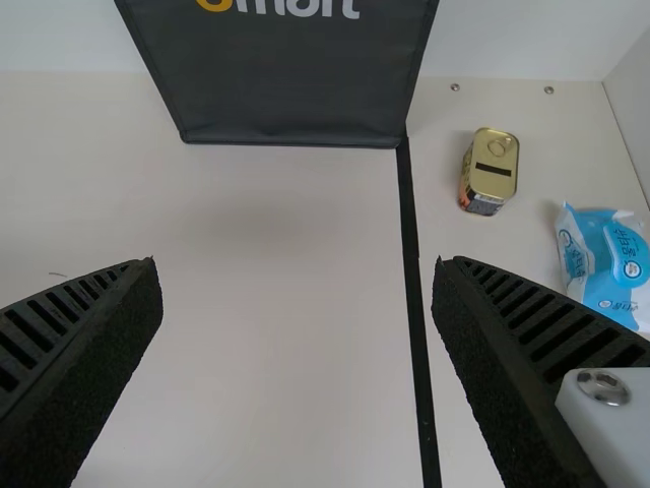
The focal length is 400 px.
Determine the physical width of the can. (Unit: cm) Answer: 6.2cm
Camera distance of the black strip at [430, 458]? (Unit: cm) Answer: 38.6cm
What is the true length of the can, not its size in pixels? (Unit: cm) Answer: 10.7cm
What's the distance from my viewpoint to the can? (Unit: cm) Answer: 47.5cm
